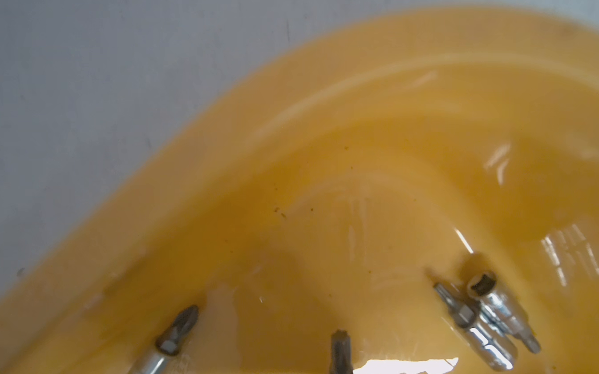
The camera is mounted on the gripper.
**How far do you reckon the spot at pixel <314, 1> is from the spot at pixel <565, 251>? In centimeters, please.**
11.5

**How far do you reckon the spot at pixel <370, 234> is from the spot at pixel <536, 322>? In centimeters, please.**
7.5

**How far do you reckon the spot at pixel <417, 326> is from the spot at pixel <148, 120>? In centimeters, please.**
11.5

